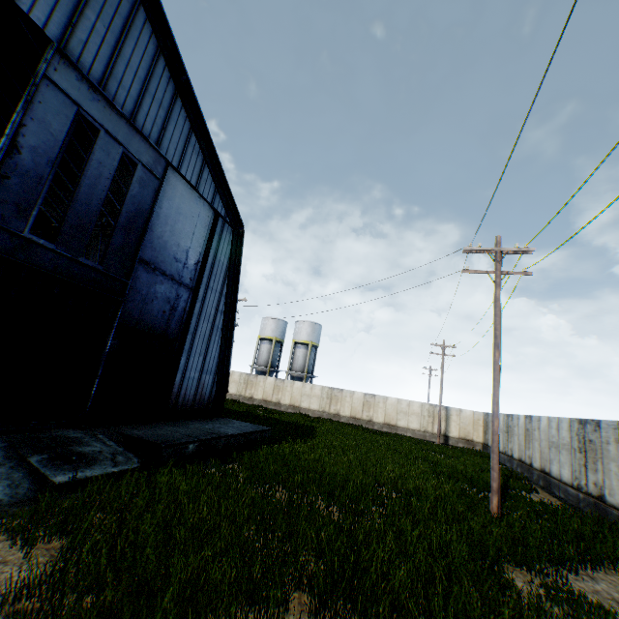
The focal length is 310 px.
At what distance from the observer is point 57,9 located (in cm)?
891

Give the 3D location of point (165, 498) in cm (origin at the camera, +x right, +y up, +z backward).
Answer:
(-285, -375, -614)

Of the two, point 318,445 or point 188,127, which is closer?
point 188,127

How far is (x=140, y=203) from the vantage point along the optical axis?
38.8 ft

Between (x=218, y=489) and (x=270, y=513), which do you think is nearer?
(x=270, y=513)

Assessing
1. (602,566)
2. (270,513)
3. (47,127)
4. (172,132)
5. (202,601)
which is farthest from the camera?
(172,132)

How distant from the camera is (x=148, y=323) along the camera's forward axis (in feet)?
42.0

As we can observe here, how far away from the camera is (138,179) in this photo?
38.3 ft

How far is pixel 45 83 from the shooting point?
8648mm

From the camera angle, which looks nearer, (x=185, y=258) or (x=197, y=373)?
(x=185, y=258)

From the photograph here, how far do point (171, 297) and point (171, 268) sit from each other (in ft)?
4.25

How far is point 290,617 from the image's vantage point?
4258 millimetres

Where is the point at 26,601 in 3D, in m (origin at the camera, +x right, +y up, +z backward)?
(-3.12, -3.22, -3.42)

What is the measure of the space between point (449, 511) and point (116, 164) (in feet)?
51.4

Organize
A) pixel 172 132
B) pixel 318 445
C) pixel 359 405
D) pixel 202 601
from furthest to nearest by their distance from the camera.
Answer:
pixel 359 405
pixel 318 445
pixel 172 132
pixel 202 601

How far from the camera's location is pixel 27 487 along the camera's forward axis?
21.2ft

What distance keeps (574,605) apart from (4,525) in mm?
9967

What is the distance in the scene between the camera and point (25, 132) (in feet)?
27.2

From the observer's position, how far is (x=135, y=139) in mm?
11430

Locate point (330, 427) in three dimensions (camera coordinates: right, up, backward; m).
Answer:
(1.70, -9.68, -25.30)

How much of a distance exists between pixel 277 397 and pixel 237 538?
107 ft

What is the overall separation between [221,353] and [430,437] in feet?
81.0

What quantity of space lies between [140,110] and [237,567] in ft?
47.3
